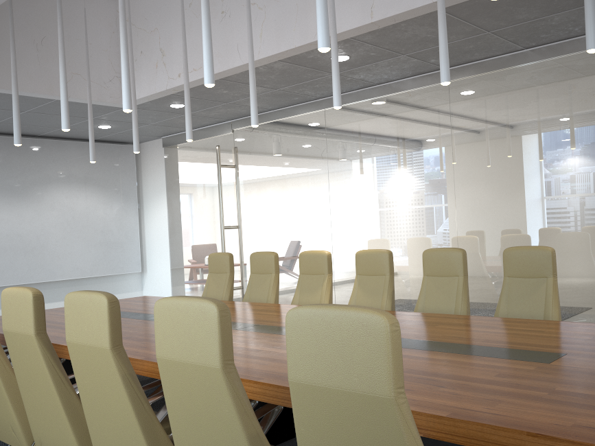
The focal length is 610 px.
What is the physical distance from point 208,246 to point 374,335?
29.7 feet

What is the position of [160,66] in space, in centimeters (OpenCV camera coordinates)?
(-174, -198, 778)

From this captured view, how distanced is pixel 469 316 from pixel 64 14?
6.34 metres

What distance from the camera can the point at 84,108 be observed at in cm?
861

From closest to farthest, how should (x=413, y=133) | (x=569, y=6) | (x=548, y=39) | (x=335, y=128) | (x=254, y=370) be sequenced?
1. (x=254, y=370)
2. (x=569, y=6)
3. (x=548, y=39)
4. (x=413, y=133)
5. (x=335, y=128)

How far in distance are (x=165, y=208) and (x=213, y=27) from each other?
204 inches

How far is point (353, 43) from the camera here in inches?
243

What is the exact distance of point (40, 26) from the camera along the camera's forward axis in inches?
301

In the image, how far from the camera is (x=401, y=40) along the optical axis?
6.16 m

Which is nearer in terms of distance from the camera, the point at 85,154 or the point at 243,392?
the point at 243,392

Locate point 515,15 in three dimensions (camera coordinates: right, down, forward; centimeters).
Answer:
(201, -191, 554)

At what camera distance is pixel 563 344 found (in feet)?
11.5

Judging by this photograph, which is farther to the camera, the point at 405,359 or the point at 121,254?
the point at 121,254

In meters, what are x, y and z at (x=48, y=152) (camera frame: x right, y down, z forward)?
(-4.33, -1.22, 10.72)

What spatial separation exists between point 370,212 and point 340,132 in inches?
48.7

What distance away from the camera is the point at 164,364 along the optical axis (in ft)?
8.44

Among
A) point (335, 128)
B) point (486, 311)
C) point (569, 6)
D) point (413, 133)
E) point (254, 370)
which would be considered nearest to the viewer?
point (254, 370)

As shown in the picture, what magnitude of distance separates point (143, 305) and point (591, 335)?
15.4 feet

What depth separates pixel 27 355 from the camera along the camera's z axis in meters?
3.56

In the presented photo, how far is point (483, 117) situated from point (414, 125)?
95 centimetres

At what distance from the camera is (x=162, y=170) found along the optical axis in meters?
11.6

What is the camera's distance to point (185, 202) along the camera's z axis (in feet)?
36.4
